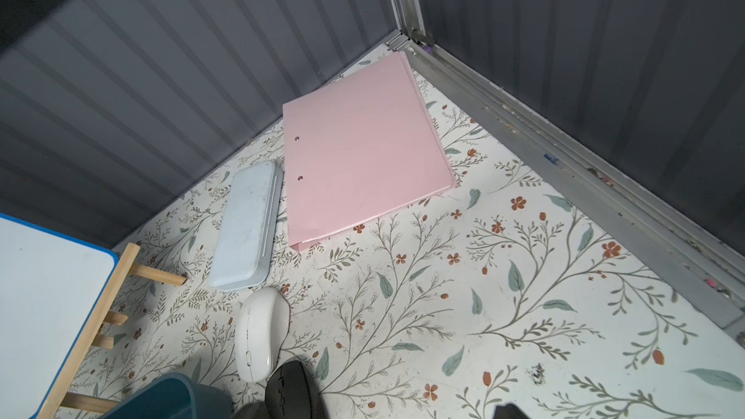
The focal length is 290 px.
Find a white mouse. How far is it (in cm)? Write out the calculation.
Position in the image: (262, 326)
Edges: (235, 333), (285, 336)
Apparent size = √((285 - 235)² + (336 - 333)²) = 50 px
Actual size ≈ 6.1 cm
Depth = focal length × actual size / apparent size = 290 × 6.1 / 50 = 35.4 cm
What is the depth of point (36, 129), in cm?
45.4
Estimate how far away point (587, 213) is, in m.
0.306
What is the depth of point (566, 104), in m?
0.377
